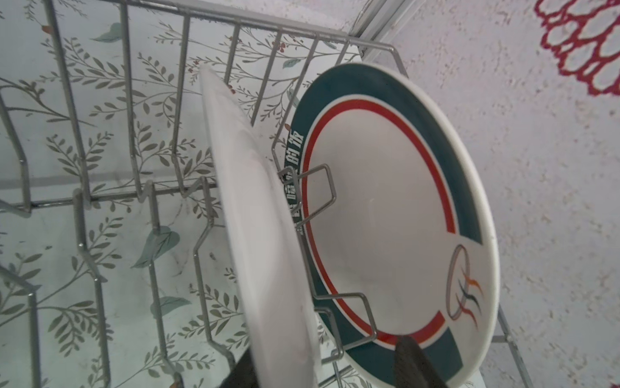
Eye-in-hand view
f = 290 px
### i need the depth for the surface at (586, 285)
About 26.2 cm.

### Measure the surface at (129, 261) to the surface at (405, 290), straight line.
About 18.2 cm.

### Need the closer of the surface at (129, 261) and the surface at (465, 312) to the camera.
The surface at (465, 312).

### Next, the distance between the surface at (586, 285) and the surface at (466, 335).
About 25.9 cm.

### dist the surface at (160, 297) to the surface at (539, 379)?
About 40.7 cm.

